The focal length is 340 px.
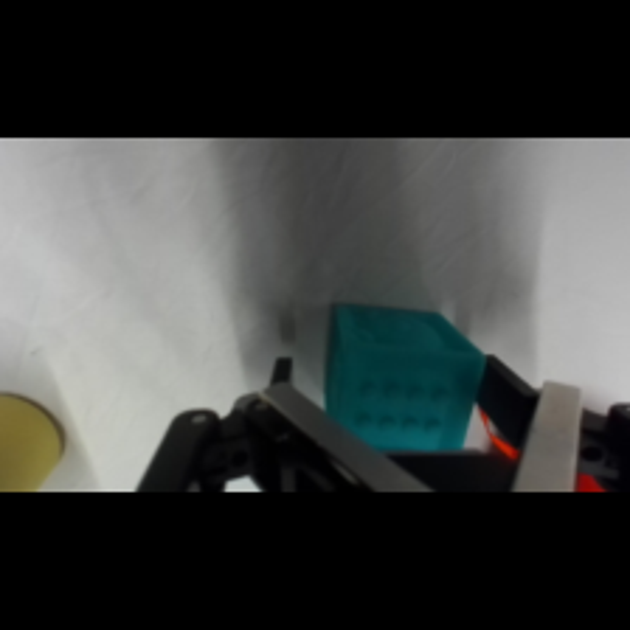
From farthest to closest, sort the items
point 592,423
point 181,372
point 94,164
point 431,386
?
1. point 181,372
2. point 94,164
3. point 431,386
4. point 592,423

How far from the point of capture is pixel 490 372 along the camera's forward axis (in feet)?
0.424

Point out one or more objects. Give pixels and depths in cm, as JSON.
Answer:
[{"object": "cup", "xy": [26, 440], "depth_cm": 17.2}, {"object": "cube", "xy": [397, 381], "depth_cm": 12.8}]

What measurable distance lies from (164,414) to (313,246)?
0.409 feet

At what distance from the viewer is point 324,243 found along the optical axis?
16.3 centimetres

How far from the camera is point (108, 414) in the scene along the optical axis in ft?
0.624

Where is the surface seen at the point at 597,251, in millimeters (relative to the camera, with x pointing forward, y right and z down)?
(163, 135, -33)

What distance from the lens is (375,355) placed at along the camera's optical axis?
0.406 feet

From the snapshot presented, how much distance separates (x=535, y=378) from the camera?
18.2cm

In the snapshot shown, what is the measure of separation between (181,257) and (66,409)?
11.2 centimetres

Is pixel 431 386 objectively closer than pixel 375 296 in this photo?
Yes

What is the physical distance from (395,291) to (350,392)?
0.211 ft

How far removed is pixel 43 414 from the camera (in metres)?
0.187

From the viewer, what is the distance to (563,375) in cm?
18.2

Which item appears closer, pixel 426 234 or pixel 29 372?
pixel 426 234

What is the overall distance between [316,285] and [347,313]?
25 millimetres

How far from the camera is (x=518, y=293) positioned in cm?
16.9

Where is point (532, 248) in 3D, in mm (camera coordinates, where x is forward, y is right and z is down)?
(163, 104, -34)
